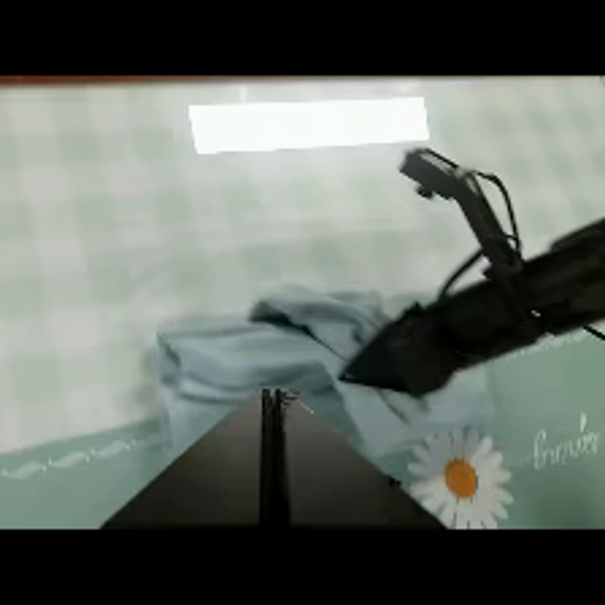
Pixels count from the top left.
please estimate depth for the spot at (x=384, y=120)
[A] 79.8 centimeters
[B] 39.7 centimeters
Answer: [A] 79.8 centimeters
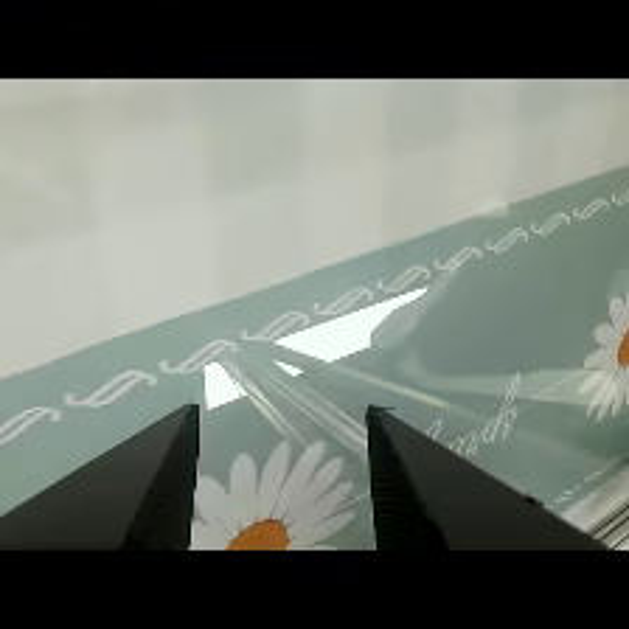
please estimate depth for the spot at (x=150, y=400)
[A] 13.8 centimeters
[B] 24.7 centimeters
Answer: [B] 24.7 centimeters
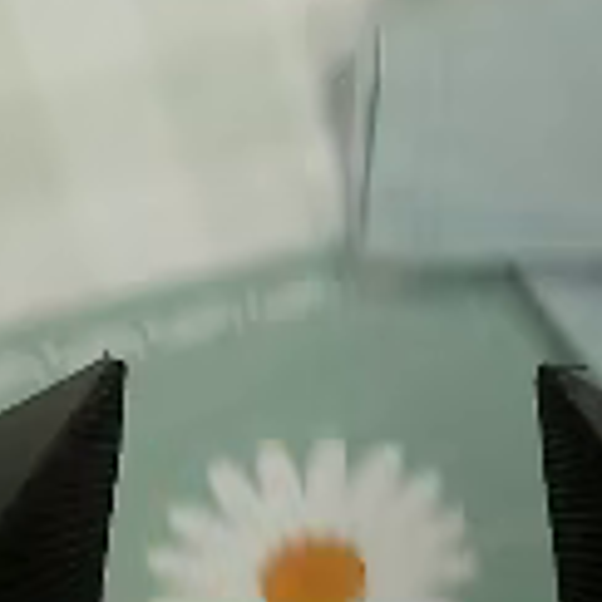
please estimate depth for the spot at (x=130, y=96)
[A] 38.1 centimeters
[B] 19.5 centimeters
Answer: [A] 38.1 centimeters
